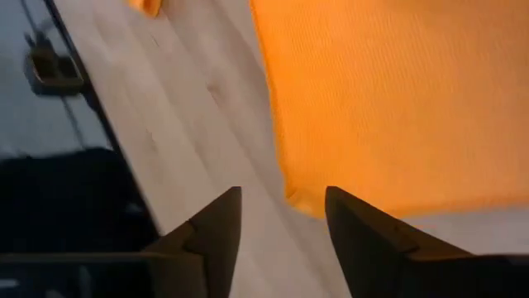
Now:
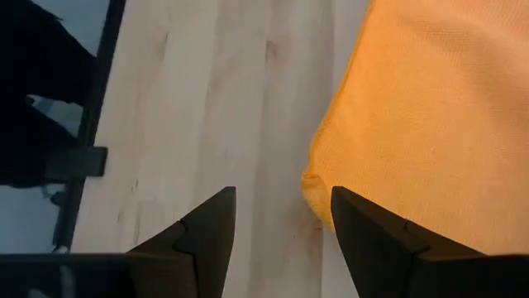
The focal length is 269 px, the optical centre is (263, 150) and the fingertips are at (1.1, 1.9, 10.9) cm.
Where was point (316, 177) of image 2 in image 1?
[297, 190]
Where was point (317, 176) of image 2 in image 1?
[297, 189]
